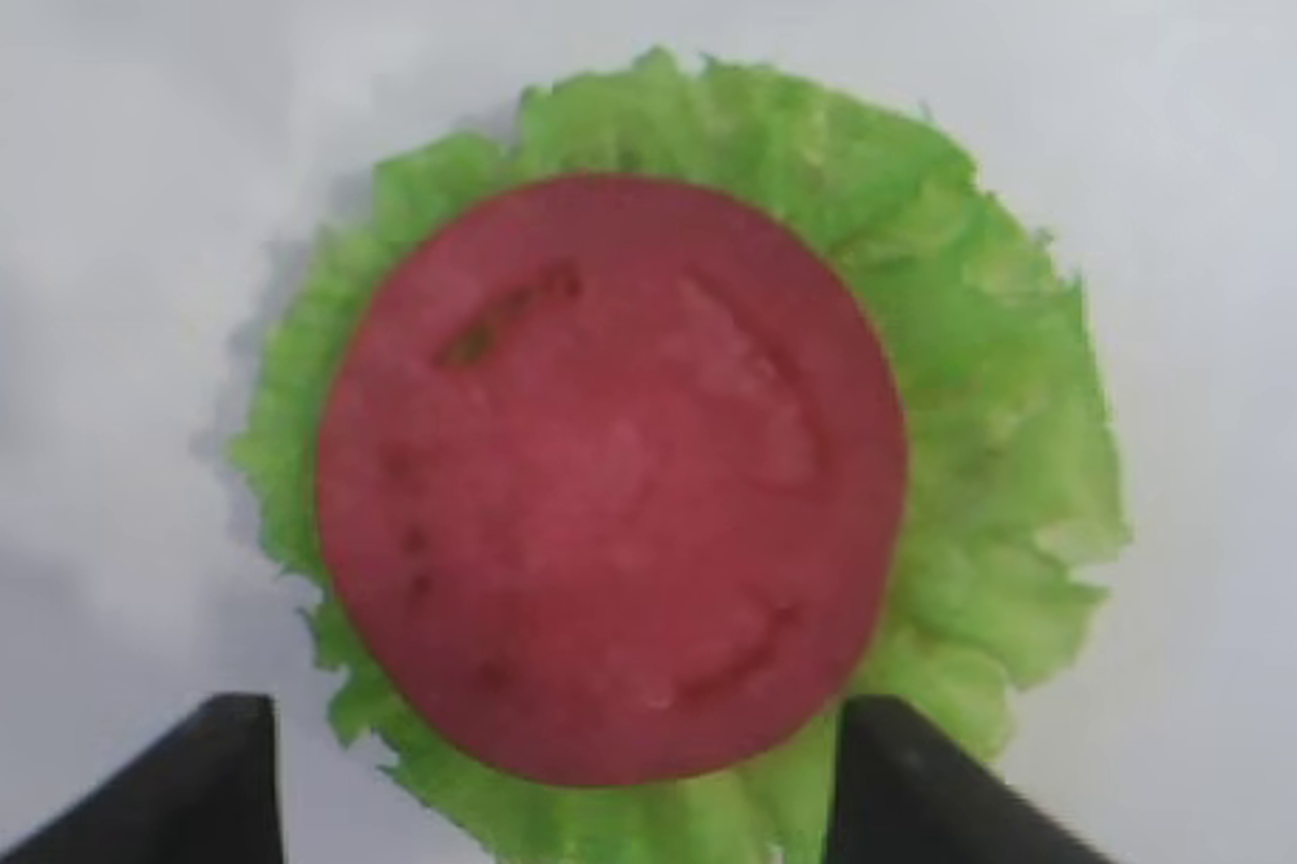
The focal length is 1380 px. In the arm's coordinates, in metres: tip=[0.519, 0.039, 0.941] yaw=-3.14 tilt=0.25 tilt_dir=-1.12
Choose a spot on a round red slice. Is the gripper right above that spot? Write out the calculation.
Round red slice: pixel (613, 437)
Where the gripper would land: (603, 634)
Offset right in the picture ~ 0.000 m
Offset up in the picture ~ 0.026 m
Picture right, in the arm's axes = (cos(yaw), sin(yaw)) = (cos(-3.14), sin(-3.14)) = (-1.000, -0.002)
Picture up, in the arm's axes = (-sin(yaw), cos(yaw)) = (0.002, -1.000)
Move = offset right * picture right + offset up * picture up = 0.000 * (-1.000, -0.002) + 0.026 * (0.002, -1.000) = (0.000, -0.026) m
Goal = tip + move = (0.519, 0.039) + (0.000, -0.026) = (0.519, 0.013) m
Distance to move = sqrt(0.000**2 + (-0.026)**2) = 0.026 m
Lined up (within 0.02 m)? 0.026 >= 0.02, so no
